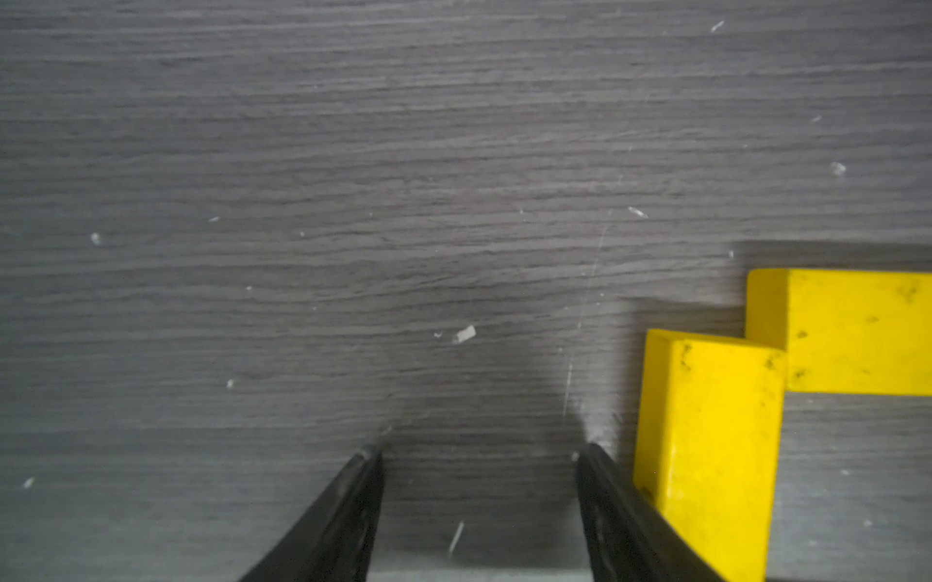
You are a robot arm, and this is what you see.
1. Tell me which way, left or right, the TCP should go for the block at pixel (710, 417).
Confirmed: right.
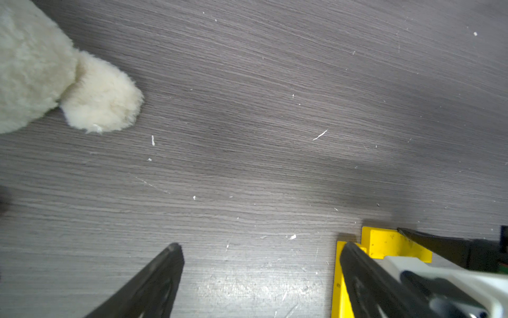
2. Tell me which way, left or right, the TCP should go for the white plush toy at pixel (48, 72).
Confirmed: left.
